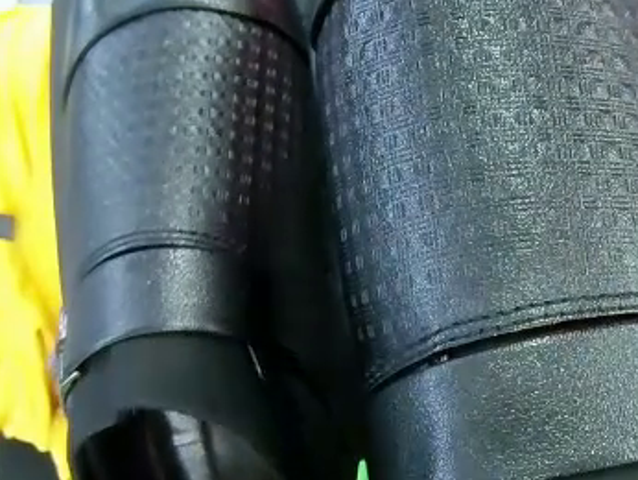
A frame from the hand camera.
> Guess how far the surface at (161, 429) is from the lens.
20.9 centimeters
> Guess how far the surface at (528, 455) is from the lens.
8.0 centimeters
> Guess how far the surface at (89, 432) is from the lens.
15.1 centimeters
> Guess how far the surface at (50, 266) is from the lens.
65.5 centimeters
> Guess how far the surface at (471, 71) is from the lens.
9.7 centimeters
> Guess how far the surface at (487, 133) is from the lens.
9.4 centimeters
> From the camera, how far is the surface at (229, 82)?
17.9 centimeters
